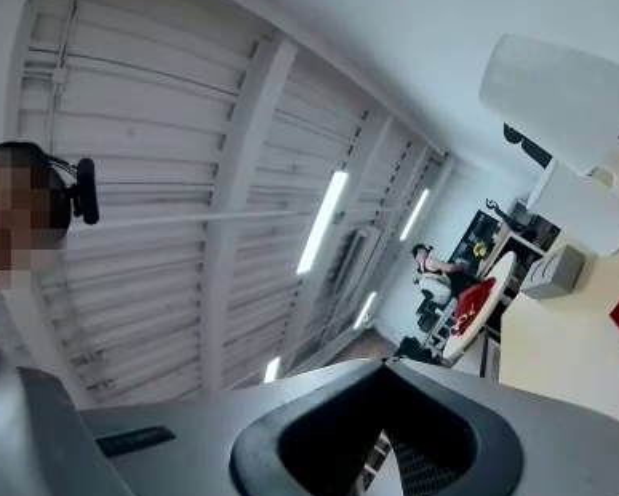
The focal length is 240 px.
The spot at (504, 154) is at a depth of 2182 millimetres.
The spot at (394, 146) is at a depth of 4041 millimetres.
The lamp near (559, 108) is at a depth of 158 millimetres.
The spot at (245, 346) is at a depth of 4336 millimetres.
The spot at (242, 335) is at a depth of 4066 millimetres.
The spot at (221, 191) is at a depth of 2214 millimetres.
